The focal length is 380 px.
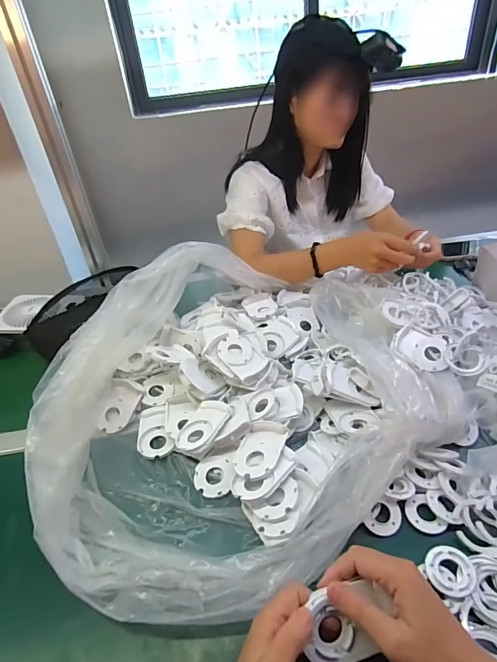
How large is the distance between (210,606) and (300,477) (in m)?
0.16

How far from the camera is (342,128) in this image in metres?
0.85

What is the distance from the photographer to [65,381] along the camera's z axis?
489 millimetres

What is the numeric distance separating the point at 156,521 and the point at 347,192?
87.6 cm

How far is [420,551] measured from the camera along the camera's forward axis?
407mm

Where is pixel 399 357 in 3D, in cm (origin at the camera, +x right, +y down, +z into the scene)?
(20.8, 3.7, 52.9)

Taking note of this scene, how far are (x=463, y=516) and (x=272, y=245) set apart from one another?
30.08 inches

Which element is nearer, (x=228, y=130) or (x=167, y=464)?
(x=167, y=464)

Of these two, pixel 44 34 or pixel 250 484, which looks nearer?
pixel 250 484

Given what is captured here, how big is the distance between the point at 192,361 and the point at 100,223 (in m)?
1.39

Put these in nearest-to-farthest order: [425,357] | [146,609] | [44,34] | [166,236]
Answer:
1. [146,609]
2. [425,357]
3. [44,34]
4. [166,236]

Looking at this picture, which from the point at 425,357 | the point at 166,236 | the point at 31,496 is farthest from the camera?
the point at 166,236

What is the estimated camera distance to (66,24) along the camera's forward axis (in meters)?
1.23

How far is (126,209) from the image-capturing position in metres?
1.70

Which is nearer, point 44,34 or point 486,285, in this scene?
point 486,285

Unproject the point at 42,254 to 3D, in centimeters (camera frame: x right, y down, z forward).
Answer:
(-112.7, -42.2, 210.5)

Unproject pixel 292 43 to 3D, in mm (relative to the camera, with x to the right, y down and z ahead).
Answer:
(91, -591, 789)

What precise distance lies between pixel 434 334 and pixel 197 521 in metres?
0.44

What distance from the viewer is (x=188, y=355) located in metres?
0.63

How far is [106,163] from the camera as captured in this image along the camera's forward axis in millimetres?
1585

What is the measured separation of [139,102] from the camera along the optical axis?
1481 millimetres

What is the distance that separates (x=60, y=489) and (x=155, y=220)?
151.5cm

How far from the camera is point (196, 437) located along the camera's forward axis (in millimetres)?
519
